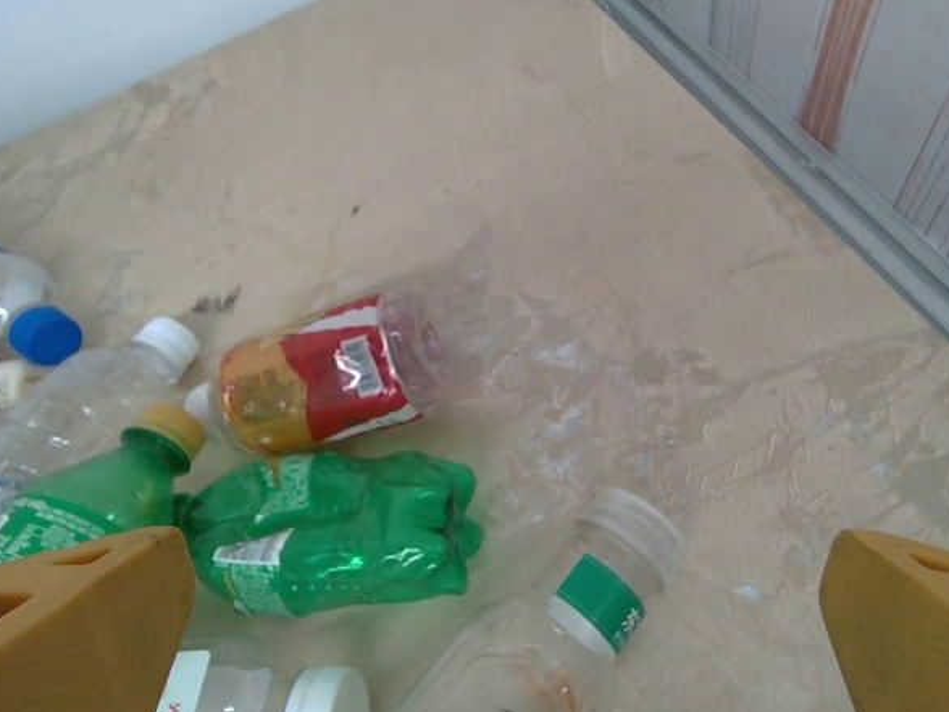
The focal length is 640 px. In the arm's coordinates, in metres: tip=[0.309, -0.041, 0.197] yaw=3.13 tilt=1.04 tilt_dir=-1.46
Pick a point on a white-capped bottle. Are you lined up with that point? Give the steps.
White-capped bottle: at (535, 657)
Spot straight below the gripper: (589, 655)
Offset right in the image: about -0.017 m
Offset up in the image: about -0.001 m
Image right, in the arm's axes = (cos(yaw), sin(yaw)) = (cos(3.13), sin(3.13)) = (-1.000, 0.012)
Image up, in the arm's axes = (-sin(yaw), cos(yaw)) = (-0.012, -1.000)
Move = offset right * image right + offset up * image up = -0.017 * (-1.000, 0.012) + (-0.001) * (-0.012, -1.000) = (0.017, 0.001) m
New position = tip + move = (0.309, -0.041) + (0.017, 0.001) = (0.326, -0.040) m
Distance to move = sqrt(0.017^2 + 0.001^2) = 0.017 m
Lined up (within 0.02 m)? 0.017 < 0.02, so yes
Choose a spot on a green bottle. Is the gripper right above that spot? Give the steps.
Green bottle: at (296, 535)
Spot straight below the gripper: (589, 655)
Offset right in the image: about -0.113 m
Offset up in the image: about 0.043 m
Image right, in the arm's axes = (cos(yaw), sin(yaw)) = (cos(3.13), sin(3.13)) = (-1.000, 0.012)
Image up, in the arm's axes = (-sin(yaw), cos(yaw)) = (-0.012, -1.000)
Move = offset right * image right + offset up * image up = -0.113 * (-1.000, 0.012) + 0.043 * (-0.012, -1.000) = (0.112, -0.044) m
New position = tip + move = (0.309, -0.041) + (0.112, -0.044) = (0.421, -0.085) m
Distance to move = sqrt(0.112^2 + (-0.044)^2) = 0.120 m
Lined up (within 0.02 m)? 0.120 >= 0.02, so no
